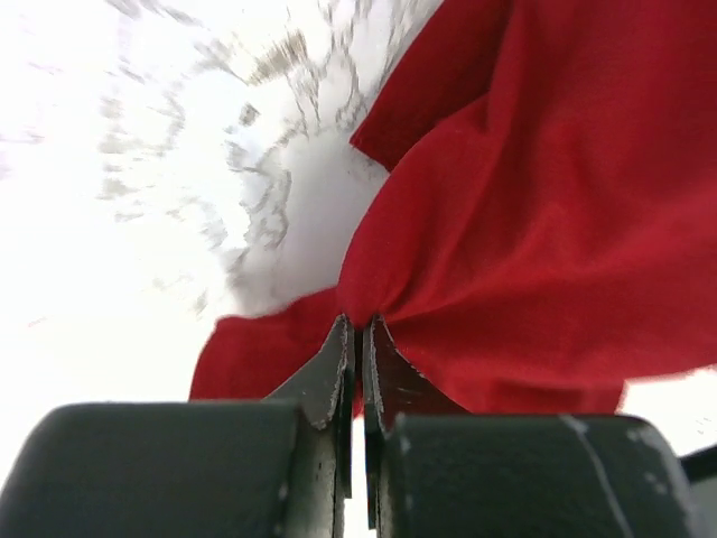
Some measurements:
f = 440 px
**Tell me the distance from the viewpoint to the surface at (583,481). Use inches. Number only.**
1.2

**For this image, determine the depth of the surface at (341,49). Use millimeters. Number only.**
158

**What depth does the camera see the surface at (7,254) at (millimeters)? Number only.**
170

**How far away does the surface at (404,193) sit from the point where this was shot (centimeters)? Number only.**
15.3

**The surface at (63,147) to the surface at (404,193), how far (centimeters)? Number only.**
12.5

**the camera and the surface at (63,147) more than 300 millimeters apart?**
no

